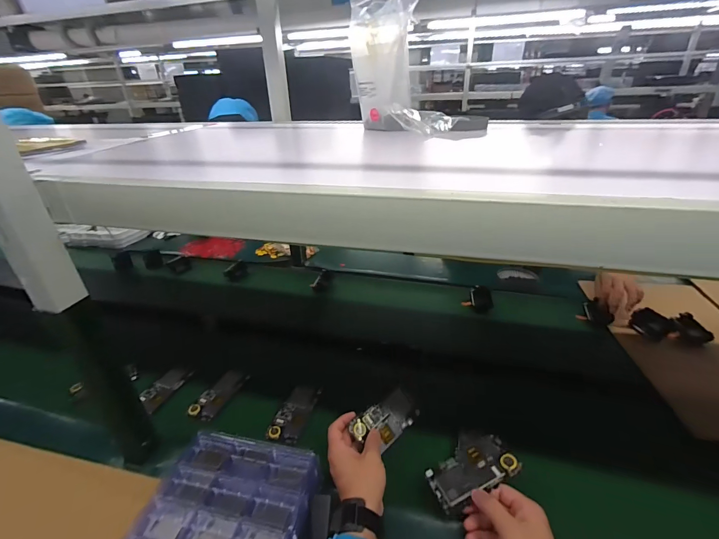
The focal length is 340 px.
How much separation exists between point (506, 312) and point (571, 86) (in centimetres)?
65.5

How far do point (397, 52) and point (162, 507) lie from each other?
80.6 cm

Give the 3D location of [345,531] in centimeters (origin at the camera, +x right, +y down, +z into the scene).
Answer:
(-1.7, 31.9, 41.8)

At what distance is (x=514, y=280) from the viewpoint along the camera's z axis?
1021 mm

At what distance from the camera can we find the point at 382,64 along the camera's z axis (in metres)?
0.63

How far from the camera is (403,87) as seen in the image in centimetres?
68.6

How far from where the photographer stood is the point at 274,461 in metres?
0.51

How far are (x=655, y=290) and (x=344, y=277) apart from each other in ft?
2.64

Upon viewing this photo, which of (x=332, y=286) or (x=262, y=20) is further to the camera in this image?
(x=332, y=286)

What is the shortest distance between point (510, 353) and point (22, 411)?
104.6 cm

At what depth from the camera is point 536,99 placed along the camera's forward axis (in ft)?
3.33

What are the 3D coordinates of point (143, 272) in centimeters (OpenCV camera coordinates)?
(-74.3, 0.9, 118.2)

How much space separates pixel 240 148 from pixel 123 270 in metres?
0.67

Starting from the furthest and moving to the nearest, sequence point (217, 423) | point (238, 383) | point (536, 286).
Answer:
point (536, 286) → point (238, 383) → point (217, 423)

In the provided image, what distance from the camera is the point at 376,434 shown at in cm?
53.6

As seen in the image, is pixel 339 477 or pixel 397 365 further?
pixel 397 365

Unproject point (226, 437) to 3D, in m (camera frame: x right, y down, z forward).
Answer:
(-0.211, 0.266, 0.543)

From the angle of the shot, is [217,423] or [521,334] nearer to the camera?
[217,423]

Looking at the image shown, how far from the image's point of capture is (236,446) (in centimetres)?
53.2

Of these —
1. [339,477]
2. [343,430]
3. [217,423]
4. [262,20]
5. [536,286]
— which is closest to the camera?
[339,477]

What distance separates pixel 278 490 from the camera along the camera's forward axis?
47.4 cm

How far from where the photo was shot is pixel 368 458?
0.47 meters

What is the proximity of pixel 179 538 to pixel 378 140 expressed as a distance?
29.25 inches
